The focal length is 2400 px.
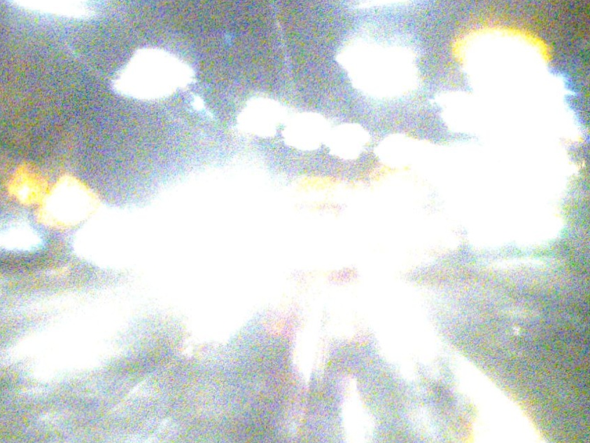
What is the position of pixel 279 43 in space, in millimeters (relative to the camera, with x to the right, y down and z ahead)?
(-394, -4474, 61043)

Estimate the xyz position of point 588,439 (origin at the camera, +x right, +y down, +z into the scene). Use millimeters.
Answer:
(1996, 1477, 16279)

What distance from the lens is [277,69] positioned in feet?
200

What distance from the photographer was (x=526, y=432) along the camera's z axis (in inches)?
638

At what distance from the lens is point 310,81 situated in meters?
60.9

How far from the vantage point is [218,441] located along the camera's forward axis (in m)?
15.4

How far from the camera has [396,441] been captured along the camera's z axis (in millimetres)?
16234

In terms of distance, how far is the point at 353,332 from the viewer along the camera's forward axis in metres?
58.0

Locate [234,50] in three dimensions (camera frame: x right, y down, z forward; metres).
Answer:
(-1.53, -4.29, 60.88)

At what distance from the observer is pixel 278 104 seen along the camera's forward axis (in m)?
60.9

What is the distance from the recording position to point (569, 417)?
17.8 meters

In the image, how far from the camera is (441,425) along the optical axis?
17358 mm
